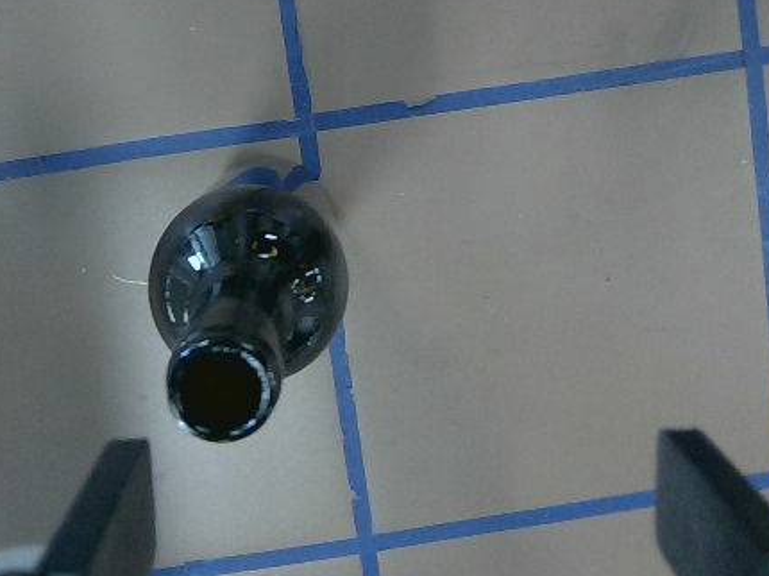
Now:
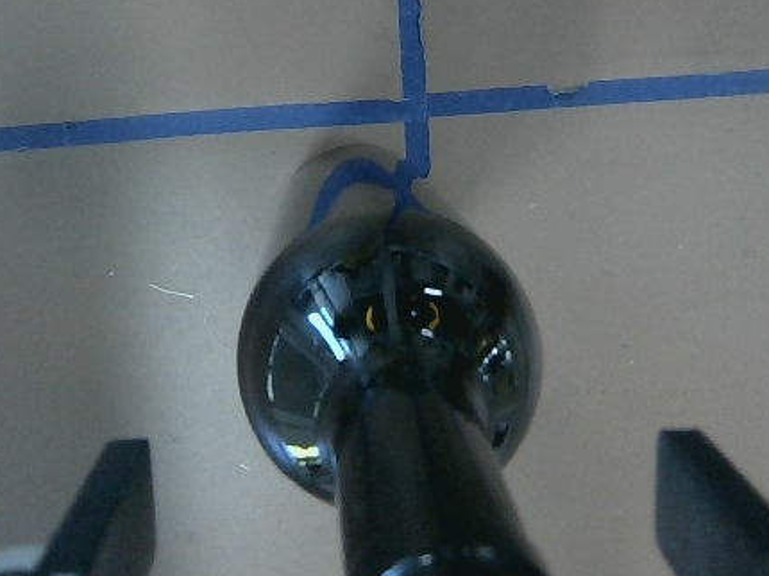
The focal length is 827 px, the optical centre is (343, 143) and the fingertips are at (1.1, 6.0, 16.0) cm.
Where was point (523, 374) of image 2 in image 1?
[330, 291]
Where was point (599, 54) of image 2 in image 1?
[441, 73]
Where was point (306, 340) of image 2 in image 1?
[185, 273]
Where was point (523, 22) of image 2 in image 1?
[380, 54]
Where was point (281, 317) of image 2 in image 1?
[170, 261]
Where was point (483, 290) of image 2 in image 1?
[306, 238]
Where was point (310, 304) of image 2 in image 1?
[189, 249]
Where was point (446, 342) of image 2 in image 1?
[276, 267]
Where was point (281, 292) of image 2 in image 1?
[171, 244]
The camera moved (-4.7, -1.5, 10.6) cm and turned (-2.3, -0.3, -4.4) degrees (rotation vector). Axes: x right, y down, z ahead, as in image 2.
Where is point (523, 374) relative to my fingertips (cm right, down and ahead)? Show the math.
In image 1: (330, 291)
Lens distortion: small
With the camera's turn undone = (330, 291) rotated by (2.3, 0.3, 4.4) degrees = (324, 256)
Disparity in x = 324 - 523 = -199 px
Pixels from centre = 324 - 343 = -19 px
Depth = (focal length * move right - pixels from centre * move ahead) / disparity = (827 * (-4.7) - (-19) * 10.6) / (-199) = (-3886.9 - (-201.4)) / (-199) = -3685.5 / (-199) = 18.5 cm
Right of the camera = (x - centre x) * depth / focal length = (523 - 343) * 18.5 / 827 = 4.0 cm
Down from the camera = (y - centre y) * depth / focal length = (374 - 143) * 18.5 / 827 = 5.2 cm
Offset = (right, down, depth) - fingertips = (4.0, 5.2, 18.5) - (1.1, 6.0, 16.0) = (2.9, -0.8, 2.5) cm
Would closing now pinch that exact spot? no
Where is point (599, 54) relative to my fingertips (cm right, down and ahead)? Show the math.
In image 1: (441, 73)
Lens distortion: small
With the camera's turn undone = (441, 73) rotated by (2.3, 0.3, 4.4) degrees = (452, 47)
Disparity in x = 452 - 599 = -147 px
Pixels from centre = 452 - 343 = 109 px
Depth = (focal length * move right - pixels from centre * move ahead) / disparity = (827 * (-4.7) - 109 * 10.6) / (-147) = (-3886.9 - 1155.4) / (-147) = -5042.3 / (-147) = 34.3 cm
Right of the camera = (x - centre x) * depth / focal length = (599 - 343) * 34.3 / 827 = 10.6 cm
Down from the camera = (y - centre y) * depth / focal length = (54 - 143) * 34.3 / 827 = -3.7 cm
Offset = (right, down, depth) - fingertips = (10.6, -3.7, 34.3) - (1.1, 6.0, 16.0) = (9.5, -9.7, 18.3) cm
Would closing now pinch that exact spot? no
